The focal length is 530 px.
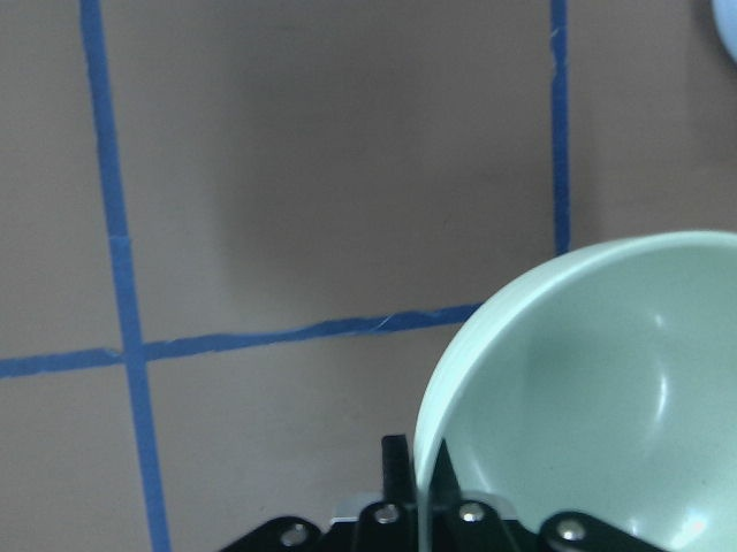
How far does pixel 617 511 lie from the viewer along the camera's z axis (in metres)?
0.182

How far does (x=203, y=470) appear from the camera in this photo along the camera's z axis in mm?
306

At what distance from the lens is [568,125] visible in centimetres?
30.9

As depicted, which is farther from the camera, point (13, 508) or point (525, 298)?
point (13, 508)

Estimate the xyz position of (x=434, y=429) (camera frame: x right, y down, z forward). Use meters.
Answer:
(0.017, 0.040, 0.140)

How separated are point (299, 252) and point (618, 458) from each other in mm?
185

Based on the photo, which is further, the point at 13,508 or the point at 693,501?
the point at 13,508

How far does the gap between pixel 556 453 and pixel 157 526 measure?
0.780 feet

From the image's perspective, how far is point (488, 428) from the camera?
180 millimetres

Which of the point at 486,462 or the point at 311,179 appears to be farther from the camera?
the point at 311,179

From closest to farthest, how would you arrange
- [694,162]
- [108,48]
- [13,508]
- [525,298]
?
[525,298], [108,48], [13,508], [694,162]

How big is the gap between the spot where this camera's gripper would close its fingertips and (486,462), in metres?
0.034

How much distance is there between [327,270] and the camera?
300 mm

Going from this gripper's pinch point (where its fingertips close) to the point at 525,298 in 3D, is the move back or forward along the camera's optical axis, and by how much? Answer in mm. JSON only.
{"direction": "back", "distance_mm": 21}

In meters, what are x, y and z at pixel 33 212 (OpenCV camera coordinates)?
(-0.173, -0.034, 0.272)

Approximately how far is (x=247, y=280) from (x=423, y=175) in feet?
0.375

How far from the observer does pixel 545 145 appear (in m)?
0.309

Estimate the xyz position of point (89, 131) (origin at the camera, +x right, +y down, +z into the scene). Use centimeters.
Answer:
(-14.3, -7.5, 27.1)

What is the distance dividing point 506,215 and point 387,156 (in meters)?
0.078

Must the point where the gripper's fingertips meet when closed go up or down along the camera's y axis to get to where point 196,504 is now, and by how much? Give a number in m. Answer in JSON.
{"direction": "down", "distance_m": 0.073}

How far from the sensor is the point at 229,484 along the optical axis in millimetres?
309

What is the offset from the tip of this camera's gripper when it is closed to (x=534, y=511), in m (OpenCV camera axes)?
(0.043, 0.022, 0.022)

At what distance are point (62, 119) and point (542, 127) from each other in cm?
25.7

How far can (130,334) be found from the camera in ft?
0.946

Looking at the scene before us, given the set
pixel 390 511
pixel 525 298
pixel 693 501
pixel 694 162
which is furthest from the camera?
pixel 694 162

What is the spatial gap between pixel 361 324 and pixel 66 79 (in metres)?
0.198

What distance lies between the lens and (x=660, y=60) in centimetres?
30.9
